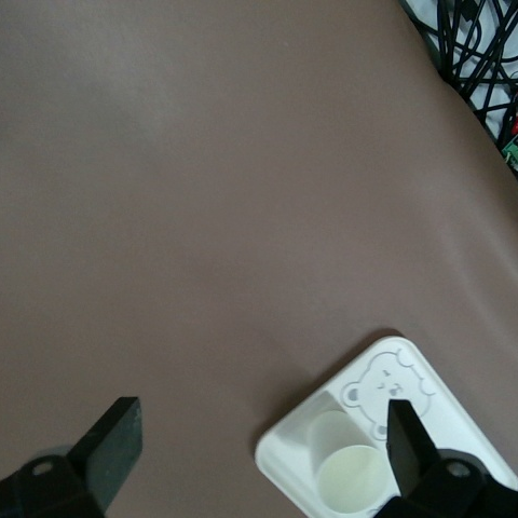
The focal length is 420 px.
the cup @ (350,468) lateral position vs fingertips ... 7.0 cm to the right
the cup @ (350,468) depth from viewpoint ... 42.1 cm
the cup @ (350,468) vertical displacement from end effector boresight, wrist camera ... 16.7 cm down
